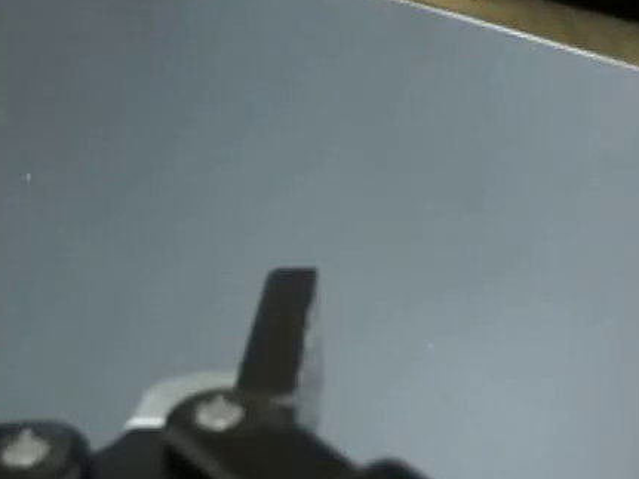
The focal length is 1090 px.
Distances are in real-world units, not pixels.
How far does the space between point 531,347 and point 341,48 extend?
0.142 m

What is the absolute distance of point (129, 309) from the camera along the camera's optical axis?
458mm

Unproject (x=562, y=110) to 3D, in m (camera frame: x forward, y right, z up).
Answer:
(0.421, 0.096, 0.051)

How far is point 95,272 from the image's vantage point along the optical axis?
45.9cm

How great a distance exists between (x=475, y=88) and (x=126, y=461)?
1.081ft

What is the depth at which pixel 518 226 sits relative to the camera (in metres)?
0.428

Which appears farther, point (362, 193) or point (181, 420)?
point (362, 193)

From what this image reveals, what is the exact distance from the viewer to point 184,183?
44.9 centimetres

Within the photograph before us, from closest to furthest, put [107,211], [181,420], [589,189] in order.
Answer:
1. [181,420]
2. [589,189]
3. [107,211]

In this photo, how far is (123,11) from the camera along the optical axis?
1.466ft

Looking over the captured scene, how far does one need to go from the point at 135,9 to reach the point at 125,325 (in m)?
0.129

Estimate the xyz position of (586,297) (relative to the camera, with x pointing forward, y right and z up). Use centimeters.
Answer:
(42.7, 10.6, -2.3)

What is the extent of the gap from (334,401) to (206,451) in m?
0.340

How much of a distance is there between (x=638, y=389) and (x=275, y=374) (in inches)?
12.98

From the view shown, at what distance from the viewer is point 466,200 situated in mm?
431

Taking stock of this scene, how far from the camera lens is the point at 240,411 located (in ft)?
0.385

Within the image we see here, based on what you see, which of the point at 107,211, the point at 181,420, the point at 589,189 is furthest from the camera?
the point at 107,211

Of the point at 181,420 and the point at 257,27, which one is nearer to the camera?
the point at 181,420

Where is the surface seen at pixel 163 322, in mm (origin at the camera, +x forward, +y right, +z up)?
(456, -63, -34)

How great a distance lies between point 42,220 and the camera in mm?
461

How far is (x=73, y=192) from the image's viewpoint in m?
0.457

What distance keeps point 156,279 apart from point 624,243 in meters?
0.190

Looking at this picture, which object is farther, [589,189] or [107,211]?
[107,211]
